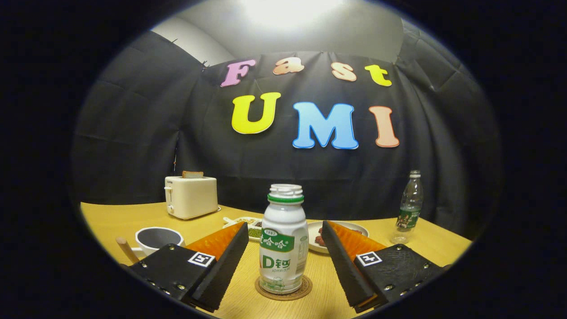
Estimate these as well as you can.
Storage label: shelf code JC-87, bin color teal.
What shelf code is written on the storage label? The shelf code is JC-87.
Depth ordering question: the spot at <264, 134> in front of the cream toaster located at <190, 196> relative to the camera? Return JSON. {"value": false}
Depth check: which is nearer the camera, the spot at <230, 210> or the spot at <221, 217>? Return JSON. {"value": "spot at <221, 217>"}
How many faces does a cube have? A cube has six faces.
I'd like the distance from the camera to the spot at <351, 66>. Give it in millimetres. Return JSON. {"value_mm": 746}
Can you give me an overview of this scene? A wooden table stands in front of a dark cloth backdrop decorated with colorful letters. On the table are a white and green bottle, a clear bottle, a small toaster, a mug and some plates. Two gripper fingers with black-and-white markers reach in from the bottom.
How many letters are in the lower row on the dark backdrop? Three letters.
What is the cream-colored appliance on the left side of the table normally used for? It is a toaster, which is normally used for toasting slices of bread.
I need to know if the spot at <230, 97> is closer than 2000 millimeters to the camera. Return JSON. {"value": true}
